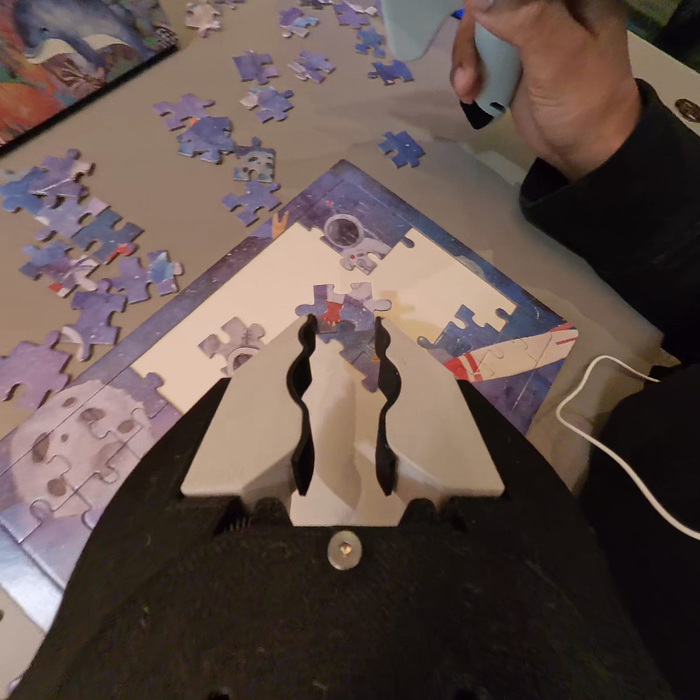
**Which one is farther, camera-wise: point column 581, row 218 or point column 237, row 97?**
Point column 237, row 97.

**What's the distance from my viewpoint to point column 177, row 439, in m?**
~0.074m.

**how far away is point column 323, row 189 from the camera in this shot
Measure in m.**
~0.216m.

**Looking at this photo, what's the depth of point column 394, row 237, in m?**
~0.211m.

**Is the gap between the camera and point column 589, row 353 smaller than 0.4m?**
Yes.

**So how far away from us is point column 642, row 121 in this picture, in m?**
~0.155m.

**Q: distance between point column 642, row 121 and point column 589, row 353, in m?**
~0.133m.

